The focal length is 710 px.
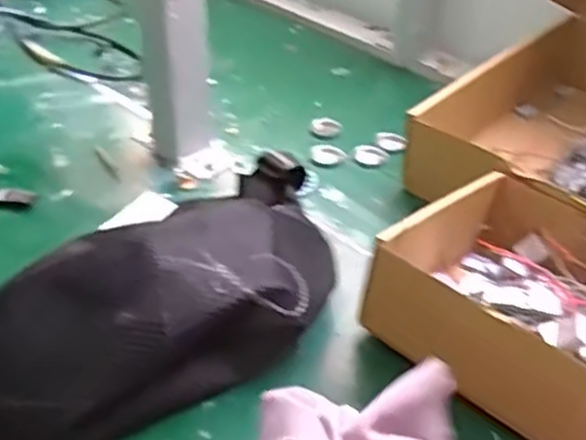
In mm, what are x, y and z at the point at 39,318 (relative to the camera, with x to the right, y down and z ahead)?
(-138, 54, 399)

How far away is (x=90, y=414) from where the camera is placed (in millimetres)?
396

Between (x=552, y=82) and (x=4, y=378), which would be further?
(x=552, y=82)

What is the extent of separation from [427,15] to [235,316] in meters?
0.53

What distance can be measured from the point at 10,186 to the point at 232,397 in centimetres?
30.9

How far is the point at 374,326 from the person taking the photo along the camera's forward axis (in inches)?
18.56

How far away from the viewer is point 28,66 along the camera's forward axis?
85.6cm

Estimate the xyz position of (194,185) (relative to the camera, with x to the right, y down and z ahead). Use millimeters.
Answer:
(-86, -30, 628)

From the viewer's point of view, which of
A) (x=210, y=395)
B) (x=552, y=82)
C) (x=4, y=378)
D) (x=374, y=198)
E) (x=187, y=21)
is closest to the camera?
(x=4, y=378)

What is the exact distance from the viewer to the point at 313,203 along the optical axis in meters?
0.63

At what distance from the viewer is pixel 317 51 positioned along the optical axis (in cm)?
89.5

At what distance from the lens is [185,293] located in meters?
0.44

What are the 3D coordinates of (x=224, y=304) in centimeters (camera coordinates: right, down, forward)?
(-4.4, 5.4, 46.1)

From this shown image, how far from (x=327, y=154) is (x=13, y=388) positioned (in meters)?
0.39

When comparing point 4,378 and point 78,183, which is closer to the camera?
point 4,378

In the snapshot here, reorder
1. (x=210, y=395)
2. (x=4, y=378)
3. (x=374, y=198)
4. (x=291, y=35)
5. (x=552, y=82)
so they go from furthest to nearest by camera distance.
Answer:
(x=291, y=35) → (x=552, y=82) → (x=374, y=198) → (x=210, y=395) → (x=4, y=378)

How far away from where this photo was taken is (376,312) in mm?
468

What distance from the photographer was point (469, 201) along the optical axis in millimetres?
525

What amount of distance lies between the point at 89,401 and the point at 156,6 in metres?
0.33

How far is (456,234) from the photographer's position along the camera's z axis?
0.53 metres

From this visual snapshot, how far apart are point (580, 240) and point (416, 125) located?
0.578 feet

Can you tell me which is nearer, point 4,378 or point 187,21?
point 4,378
